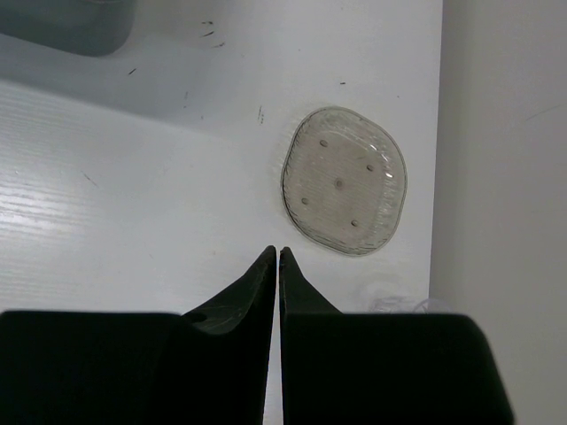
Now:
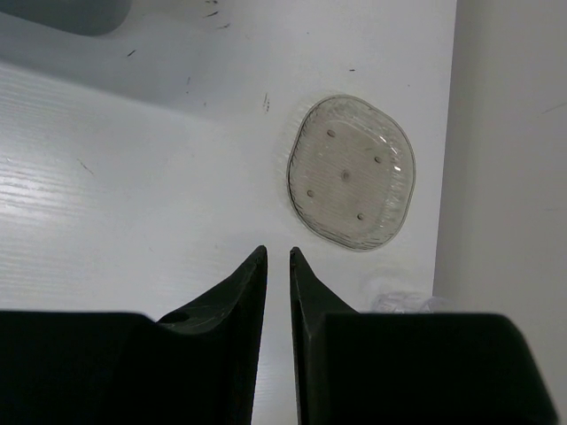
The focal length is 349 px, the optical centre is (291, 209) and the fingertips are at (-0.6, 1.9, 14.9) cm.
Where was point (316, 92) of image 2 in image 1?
[308, 104]
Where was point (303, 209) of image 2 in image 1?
[297, 216]
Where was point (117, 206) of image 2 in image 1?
[118, 215]
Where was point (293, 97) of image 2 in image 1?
[286, 110]
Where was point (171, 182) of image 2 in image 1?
[170, 191]
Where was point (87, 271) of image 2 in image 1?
[90, 278]
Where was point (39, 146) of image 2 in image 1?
[45, 159]
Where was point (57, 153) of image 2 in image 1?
[61, 166]
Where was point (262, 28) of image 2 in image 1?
[256, 46]
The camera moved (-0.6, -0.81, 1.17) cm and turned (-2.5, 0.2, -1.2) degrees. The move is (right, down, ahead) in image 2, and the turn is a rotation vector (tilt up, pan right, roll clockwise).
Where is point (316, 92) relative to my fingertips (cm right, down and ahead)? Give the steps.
Same point in image 1: (308, 104)
Lens distortion: small
Without the rotation = (308, 104) rotated by (2.5, -0.2, 1.2) degrees = (309, 88)
Disparity in x = 309 - 316 = -7 px, too small to triangulate
Estimated depth: about 34.3 cm
Right of the camera = (x - centre x) * depth / focal length = (316 - 291) * 34.3 / 349 = 2.5 cm
Down from the camera = (y - centre y) * depth / focal length = (92 - 209) * 34.3 / 349 = -11.5 cm
Offset = (right, down, depth) - fingertips = (2.5, -11.5, 34.3) - (-0.6, 1.9, 14.9) = (3.1, -13.4, 19.4) cm
If I closed now, would that point be between the fingertips? no
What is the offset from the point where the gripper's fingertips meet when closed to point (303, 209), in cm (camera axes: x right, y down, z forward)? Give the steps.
Same point in image 1: (297, 216)
Lens distortion: small
Without the rotation = (297, 216) rotated by (2.5, -0.2, 1.2) degrees = (296, 201)
Disparity in y = 201 - 209 = -8 px, too small to triangulate
Estimated depth: about 33.2 cm
Right of the camera = (x - centre x) * depth / focal length = (303 - 291) * 33.2 / 349 = 1.1 cm
Down from the camera = (y - centre y) * depth / focal length = (209 - 209) * 33.2 / 349 = 0.0 cm
Offset = (right, down, depth) - fingertips = (1.1, 0.0, 33.2) - (-0.6, 1.9, 14.9) = (1.7, -1.9, 18.3) cm
If I closed now, would that point be between the fingertips? no
